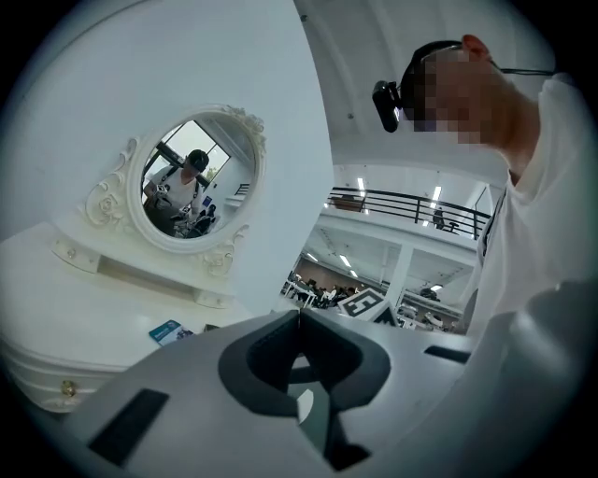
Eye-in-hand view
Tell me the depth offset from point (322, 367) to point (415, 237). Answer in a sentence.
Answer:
The depth gap between point (322, 367) and the farther point (415, 237) is 2.14m.
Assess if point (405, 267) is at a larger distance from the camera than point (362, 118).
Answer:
No
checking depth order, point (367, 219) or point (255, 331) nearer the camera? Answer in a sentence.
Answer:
Point (367, 219) and point (255, 331) differ in depth, and the closer of them is point (255, 331).
